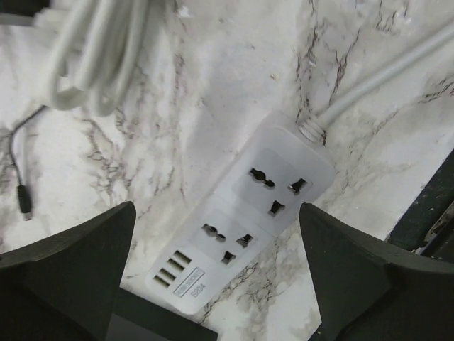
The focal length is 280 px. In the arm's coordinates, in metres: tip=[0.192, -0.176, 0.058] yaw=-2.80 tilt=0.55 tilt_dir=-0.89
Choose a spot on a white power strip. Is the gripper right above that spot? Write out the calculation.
White power strip: at (281, 170)
Where the gripper would land: (222, 198)
Offset right in the picture ≈ 0.032 m
Offset up in the picture ≈ 0.019 m
Picture right, in the arm's axes = (cos(yaw), sin(yaw)) = (cos(-2.80), sin(-2.80)) = (-0.942, -0.335)
Picture up, in the arm's axes = (-sin(yaw), cos(yaw)) = (0.335, -0.942)
Move = offset right * picture right + offset up * picture up = 0.032 * (-0.942, -0.335) + 0.019 * (0.335, -0.942) = (-0.024, -0.029) m
Target = tip + move = (0.192, -0.176) + (-0.024, -0.029) = (0.168, -0.205) m
Length of the move = sqrt((-0.024)^2 + (-0.029)^2) = 0.038 m
Lined up (within 0.02 m)? 0.038 >= 0.02, so no
